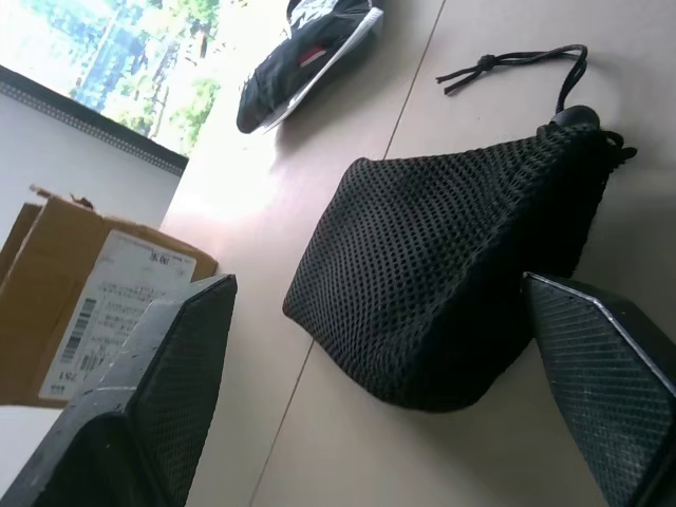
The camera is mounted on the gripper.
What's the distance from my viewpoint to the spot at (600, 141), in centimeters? Roughly 11.4 centimeters from the viewpoint.
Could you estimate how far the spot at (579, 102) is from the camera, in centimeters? It's about 14.8 centimeters away.
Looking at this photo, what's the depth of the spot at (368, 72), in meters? Somewhere near 0.274 meters.
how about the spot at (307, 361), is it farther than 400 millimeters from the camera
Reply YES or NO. NO
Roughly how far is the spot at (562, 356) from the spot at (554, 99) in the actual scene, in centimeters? Roughly 11.5 centimeters.
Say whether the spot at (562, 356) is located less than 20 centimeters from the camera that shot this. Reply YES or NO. YES
